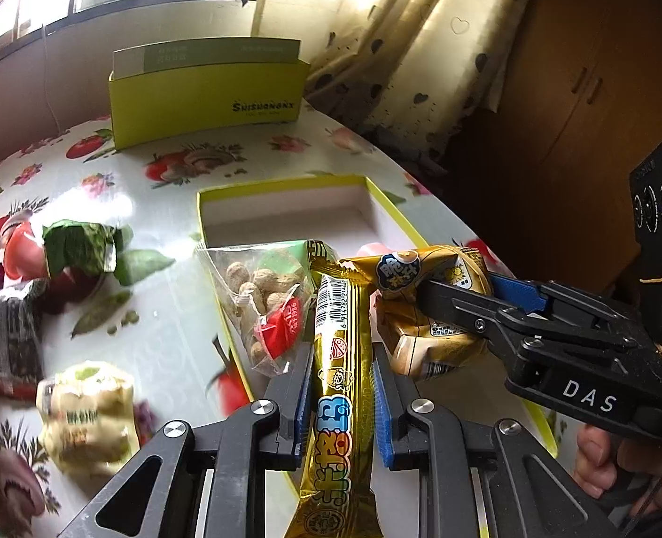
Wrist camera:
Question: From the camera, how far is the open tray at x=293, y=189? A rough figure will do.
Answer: 23 cm.

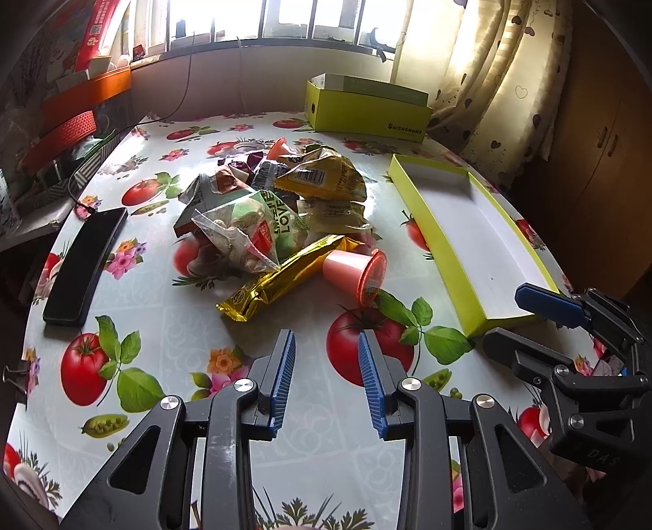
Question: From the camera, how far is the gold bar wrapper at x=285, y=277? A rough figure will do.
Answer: 19 cm.

